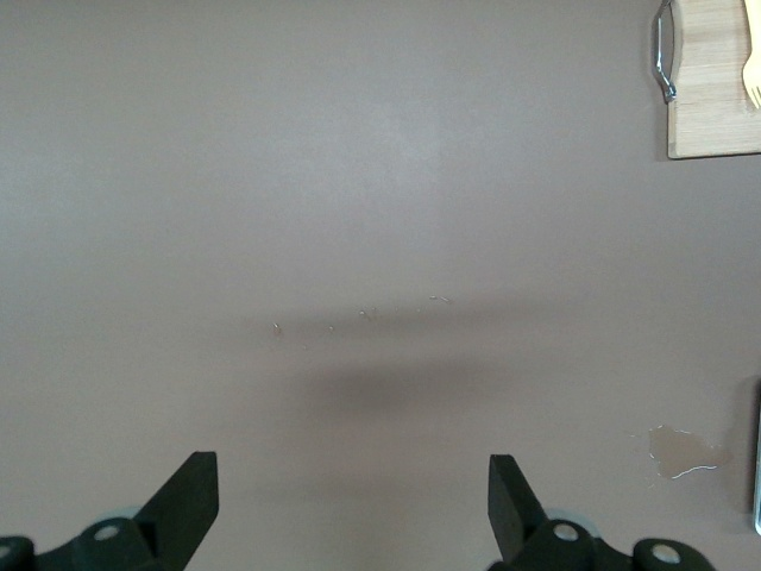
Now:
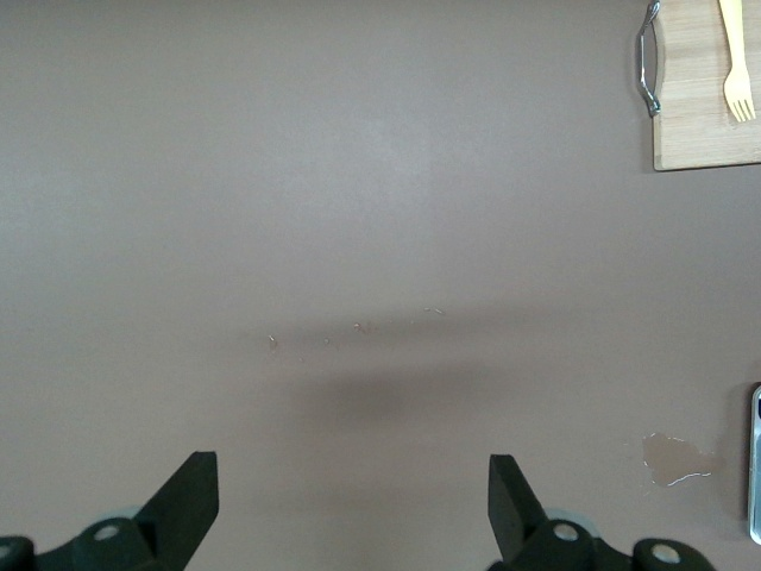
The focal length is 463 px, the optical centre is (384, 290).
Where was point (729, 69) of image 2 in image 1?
[748, 54]
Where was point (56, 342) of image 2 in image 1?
[57, 326]
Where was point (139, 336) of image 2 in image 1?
[141, 321]
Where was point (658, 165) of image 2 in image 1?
[672, 153]
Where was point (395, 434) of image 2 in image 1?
[399, 424]
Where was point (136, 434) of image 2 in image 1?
[137, 421]
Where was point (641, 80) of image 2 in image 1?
[657, 64]
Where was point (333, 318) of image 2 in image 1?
[338, 305]
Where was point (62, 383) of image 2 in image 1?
[63, 368]
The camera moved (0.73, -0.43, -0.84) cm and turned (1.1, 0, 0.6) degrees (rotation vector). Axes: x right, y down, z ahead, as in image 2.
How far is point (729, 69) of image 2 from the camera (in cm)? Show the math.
Match in image 1: (748, 54)
Lens distortion: small
Corrected for the turn = (748, 54) rotated by (-1.1, 0, -0.6) degrees = (742, 61)
Parallax in x = 742 - 729 = 13 px
Pixels from centre = 742 - 384 = 358 px
Depth = (focal length · move right - pixels from centre · move ahead) / parallax = (463 · 0.73 - 358 · (-0.84)) / 13 = (337.99 - (-300.72)) / 13 = 638.71 / 13 = 49.1 cm
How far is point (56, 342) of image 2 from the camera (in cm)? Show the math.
Match in image 1: (57, 326)
Lens distortion: small
Corrected for the turn = (57, 326) rotated by (-1.1, 0, -0.6) degrees = (57, 338)
Parallax in y = 338 - 342 = -4 px, too small to triangulate
Depth by eye ≈ 55.9 cm
